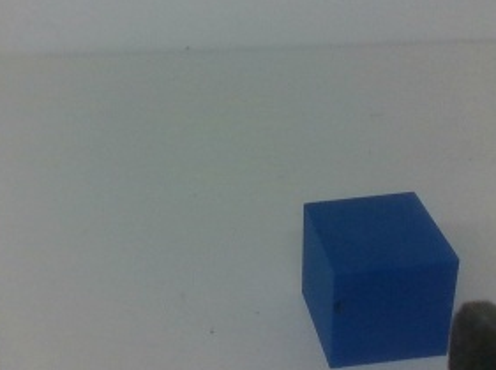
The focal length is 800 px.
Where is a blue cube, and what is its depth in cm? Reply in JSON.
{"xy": [382, 259], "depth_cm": 31.0}
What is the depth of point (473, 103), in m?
0.539
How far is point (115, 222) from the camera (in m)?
0.438
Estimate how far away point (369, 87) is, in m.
0.571
